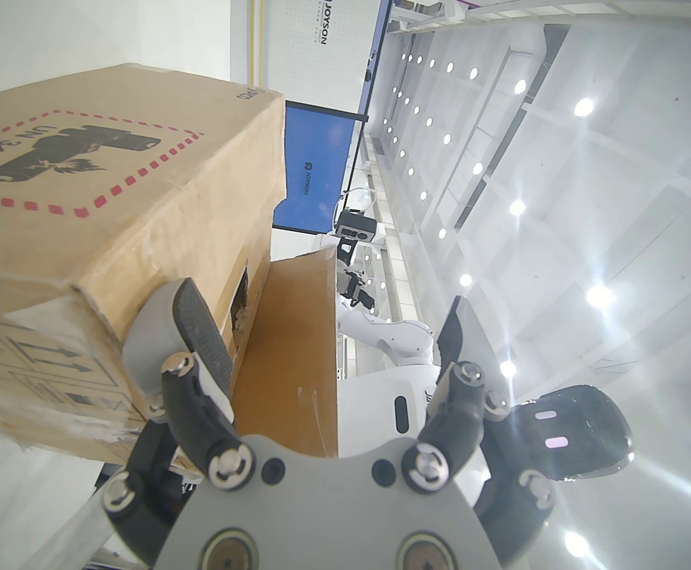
<question>Is it the case that the spot at pixel (563,415) is closer to the camera than the spot at pixel (497,431)?</question>
<answer>Nope</answer>
<question>how far away is the spot at pixel (234,64) from the camera in this shot
Report lengths in mm. A rough figure will do.</question>
<answer>The camera is 2050 millimeters from the spot at pixel (234,64).</answer>
<question>Could you estimate how far the spot at pixel (507,421) is from the camera? Report lengths in mm. A rough figure will do.</question>
<answer>Its depth is about 76 millimeters.</answer>
<question>distance from camera to the spot at pixel (351,114)? Report lengths in mm. A rough figure will do.</question>
<answer>2612 millimeters, roughly.</answer>
